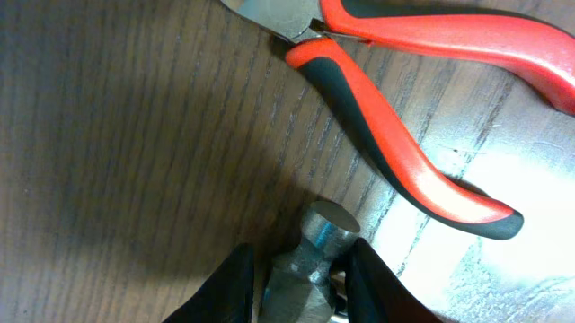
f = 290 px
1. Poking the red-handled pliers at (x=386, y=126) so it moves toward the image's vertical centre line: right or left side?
Right.
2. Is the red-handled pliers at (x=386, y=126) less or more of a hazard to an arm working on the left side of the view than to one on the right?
Less.
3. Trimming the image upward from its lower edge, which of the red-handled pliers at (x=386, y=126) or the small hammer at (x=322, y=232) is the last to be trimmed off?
The red-handled pliers.
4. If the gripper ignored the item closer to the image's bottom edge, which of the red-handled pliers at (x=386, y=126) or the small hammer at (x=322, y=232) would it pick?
The red-handled pliers.
